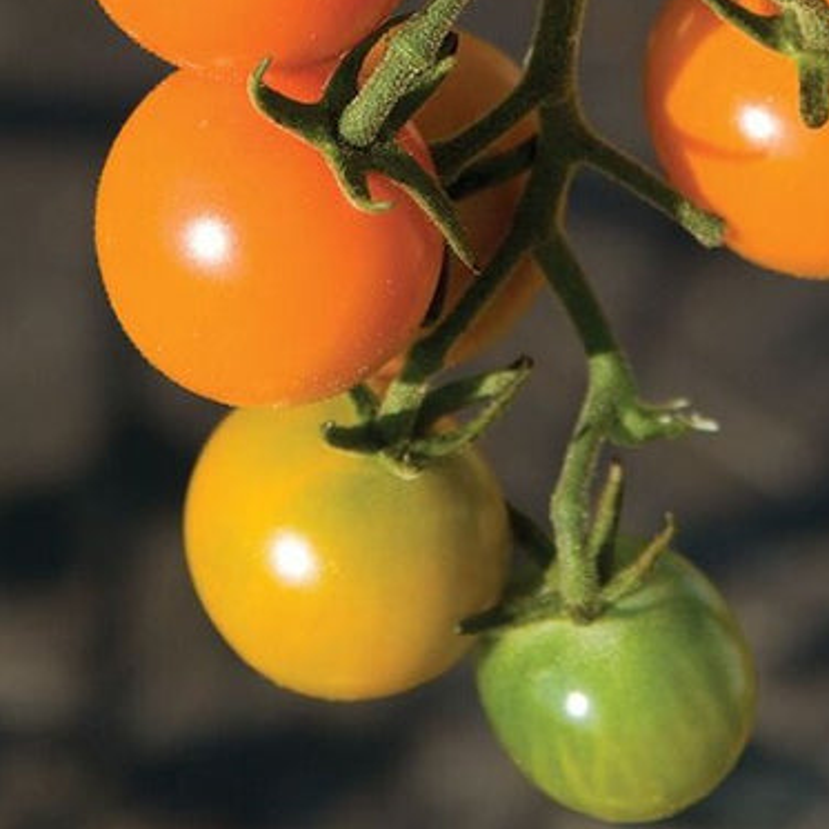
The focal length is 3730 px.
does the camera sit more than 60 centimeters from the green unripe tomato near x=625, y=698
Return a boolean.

false

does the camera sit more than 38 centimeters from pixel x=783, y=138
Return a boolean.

false

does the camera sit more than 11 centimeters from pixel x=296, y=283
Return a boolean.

true

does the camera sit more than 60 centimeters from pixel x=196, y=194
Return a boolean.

false

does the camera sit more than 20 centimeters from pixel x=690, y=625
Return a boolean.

true

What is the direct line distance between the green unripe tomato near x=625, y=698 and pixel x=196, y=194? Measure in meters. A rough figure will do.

0.06

